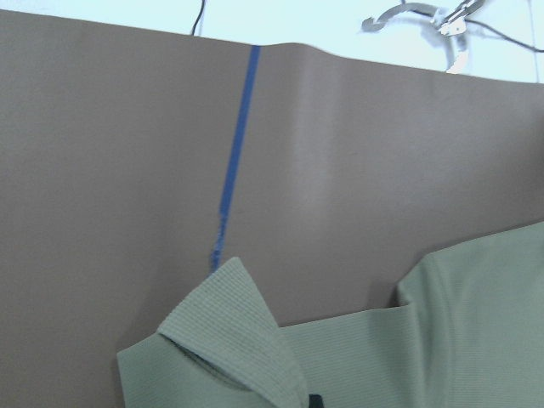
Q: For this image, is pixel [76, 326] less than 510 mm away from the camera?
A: Yes.
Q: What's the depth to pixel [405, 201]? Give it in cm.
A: 40.5 cm.
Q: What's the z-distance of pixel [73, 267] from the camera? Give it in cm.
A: 35.6 cm.
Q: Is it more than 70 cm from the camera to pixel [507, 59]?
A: No.
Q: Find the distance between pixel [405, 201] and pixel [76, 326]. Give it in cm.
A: 32.9 cm.
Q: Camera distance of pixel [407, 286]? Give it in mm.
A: 364 mm.
